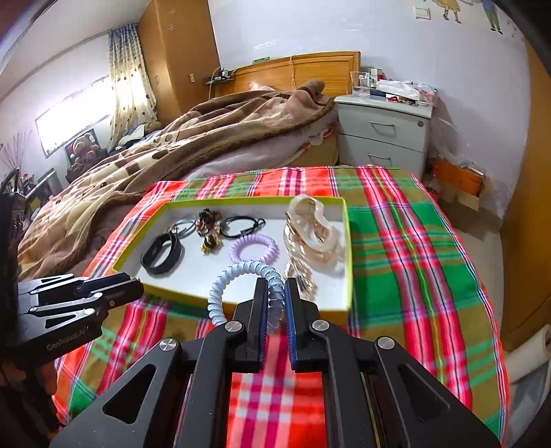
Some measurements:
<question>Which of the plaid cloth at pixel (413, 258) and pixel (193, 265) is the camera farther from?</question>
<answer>Pixel (193, 265).</answer>
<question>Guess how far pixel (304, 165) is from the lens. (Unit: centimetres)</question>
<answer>79.0 centimetres.</answer>
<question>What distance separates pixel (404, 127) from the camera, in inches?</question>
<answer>23.9 inches.</answer>
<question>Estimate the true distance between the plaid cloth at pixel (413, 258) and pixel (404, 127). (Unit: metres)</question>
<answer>0.668 metres.</answer>
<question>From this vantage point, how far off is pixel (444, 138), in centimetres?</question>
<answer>68.3 centimetres.</answer>
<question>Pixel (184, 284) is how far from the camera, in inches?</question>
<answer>8.7 inches.</answer>
